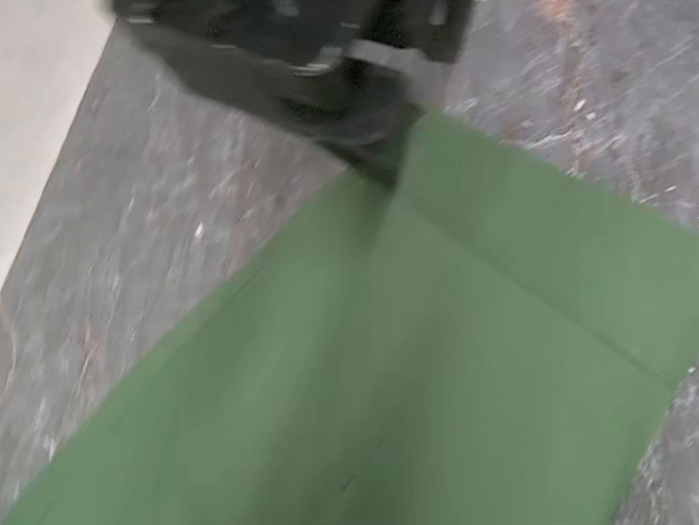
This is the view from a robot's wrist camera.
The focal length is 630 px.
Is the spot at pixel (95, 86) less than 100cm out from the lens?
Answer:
Yep.
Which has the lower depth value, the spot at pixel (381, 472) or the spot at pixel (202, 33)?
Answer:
spot at pixel (202, 33)
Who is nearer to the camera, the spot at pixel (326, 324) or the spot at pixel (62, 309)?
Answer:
spot at pixel (326, 324)
